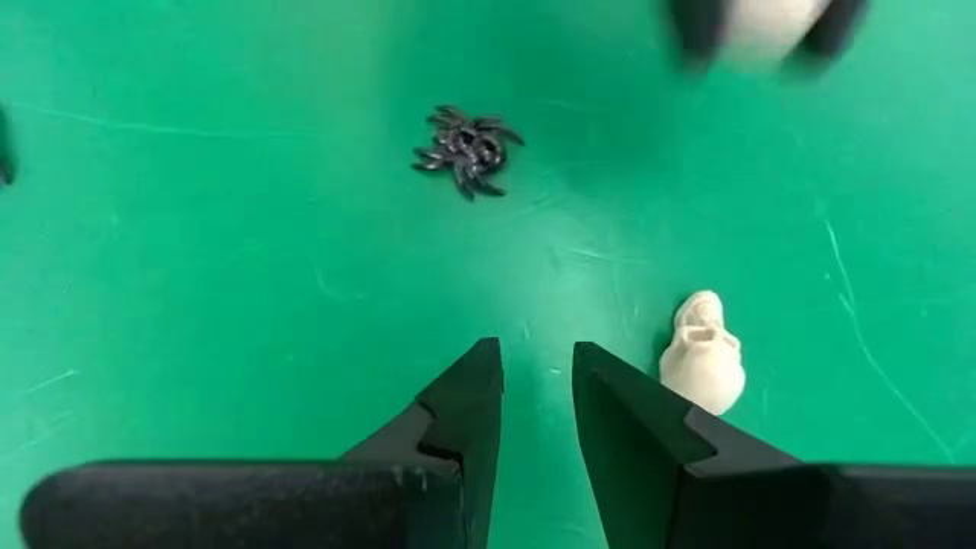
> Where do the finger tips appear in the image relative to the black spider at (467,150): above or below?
In the image, the finger tips are below the black spider at (467,150).
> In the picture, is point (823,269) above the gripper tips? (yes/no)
Yes.
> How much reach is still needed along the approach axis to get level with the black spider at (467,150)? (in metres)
Something like 0.058 metres.
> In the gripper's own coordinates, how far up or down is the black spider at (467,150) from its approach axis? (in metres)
Move 0.039 metres up.
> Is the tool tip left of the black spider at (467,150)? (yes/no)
no
